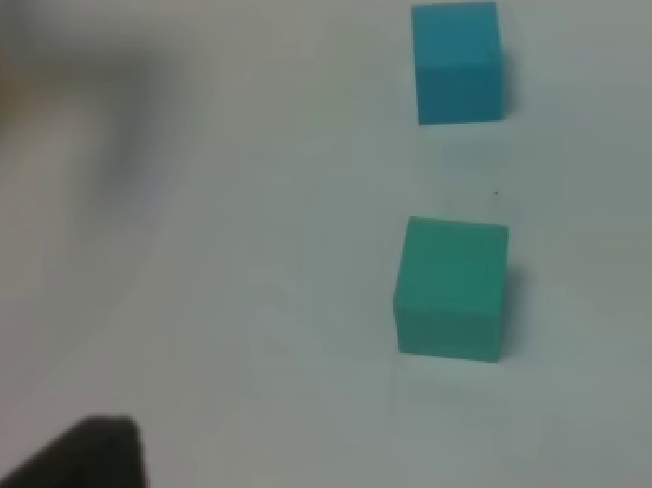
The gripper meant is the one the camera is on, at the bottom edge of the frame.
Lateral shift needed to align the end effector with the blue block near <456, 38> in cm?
left by 0.3 centimeters

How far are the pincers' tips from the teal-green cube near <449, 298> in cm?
24.0 centimeters

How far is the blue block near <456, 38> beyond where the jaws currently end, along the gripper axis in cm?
33.8 centimeters

